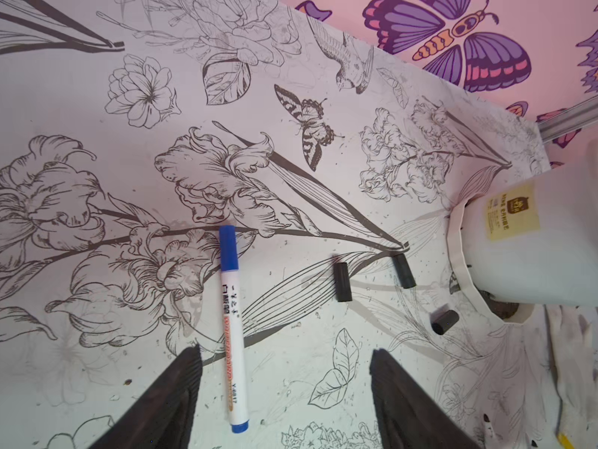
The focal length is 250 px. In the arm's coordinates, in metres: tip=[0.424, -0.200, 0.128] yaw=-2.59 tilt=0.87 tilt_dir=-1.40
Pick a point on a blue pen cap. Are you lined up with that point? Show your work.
Blue pen cap: at (228, 249)
Spot straight below the gripper: (220, 337)
Error right in the picture ≈ -0.001 m
Error up in the picture ≈ 0.062 m
Picture right, in the arm's axes = (cos(yaw), sin(yaw)) = (cos(-2.59), sin(-2.59)) = (-0.852, -0.524)
Picture up, in the arm's axes = (-sin(yaw), cos(yaw)) = (0.524, -0.852)
Move = error right × picture right + error up × picture up = -0.001 × (-0.852, -0.524) + 0.062 × (0.524, -0.852) = (0.033, -0.052) m
Target = tip + move = (0.424, -0.200) + (0.033, -0.052) = (0.457, -0.252) m
Distance to move = √(0.033² + (-0.052)²) = 0.062 m
Lined up (within 0.02 m)? 0.062 ≥ 0.02, so no
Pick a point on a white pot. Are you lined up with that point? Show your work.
White pot: at (542, 249)
Spot straight below the gripper: (220, 337)
Error right in the picture ≈ 0.298 m
Error up in the picture ≈ 0.072 m
Picture right, in the arm's axes = (cos(yaw), sin(yaw)) = (cos(-2.59), sin(-2.59)) = (-0.852, -0.524)
Picture up, in the arm's axes = (-sin(yaw), cos(yaw)) = (0.524, -0.852)
Move = error right × picture right + error up × picture up = 0.298 × (-0.852, -0.524) + 0.072 × (0.524, -0.852) = (-0.216, -0.217) m
Target = tip + move = (0.424, -0.200) + (-0.216, -0.217) = (0.208, -0.417) m
Distance to move = √((-0.216)² + (-0.217)²) = 0.306 m
Lined up (within 0.02 m)? 0.306 ≥ 0.02, so no
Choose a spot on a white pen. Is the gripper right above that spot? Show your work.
White pen: at (231, 323)
Spot straight below the gripper: (220, 337)
Error right in the picture ≈ 0.005 m
Error up in the picture ≈ 0.011 m
Picture right, in the arm's axes = (cos(yaw), sin(yaw)) = (cos(-2.59), sin(-2.59)) = (-0.852, -0.524)
Picture up, in the arm's axes = (-sin(yaw), cos(yaw)) = (0.524, -0.852)
Move = error right × picture right + error up × picture up = 0.005 × (-0.852, -0.524) + 0.011 × (0.524, -0.852) = (0.002, -0.012) m
Target = tip + move = (0.424, -0.200) + (0.002, -0.012) = (0.426, -0.212) m
Distance to move = √(0.002² + (-0.012)²) = 0.012 m
Lined up (within 0.02 m)? 0.012 < 0.02, so yes
